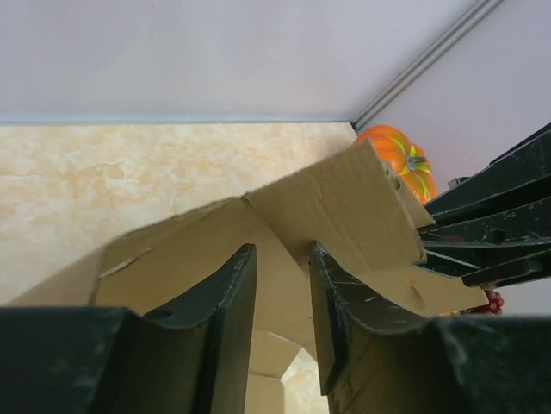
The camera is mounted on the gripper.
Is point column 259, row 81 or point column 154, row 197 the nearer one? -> Point column 154, row 197.
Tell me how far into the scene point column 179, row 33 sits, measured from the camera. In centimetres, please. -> 43.8 centimetres.
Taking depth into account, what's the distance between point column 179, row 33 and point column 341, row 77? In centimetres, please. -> 38.9 centimetres.
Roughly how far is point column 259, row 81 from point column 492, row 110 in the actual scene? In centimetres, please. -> 51.5 centimetres.
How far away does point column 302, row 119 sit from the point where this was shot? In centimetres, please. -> 81.7 centimetres.
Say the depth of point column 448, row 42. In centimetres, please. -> 75.0 centimetres.
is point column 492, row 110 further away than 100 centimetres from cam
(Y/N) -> N.
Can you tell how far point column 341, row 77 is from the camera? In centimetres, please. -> 71.9 centimetres.
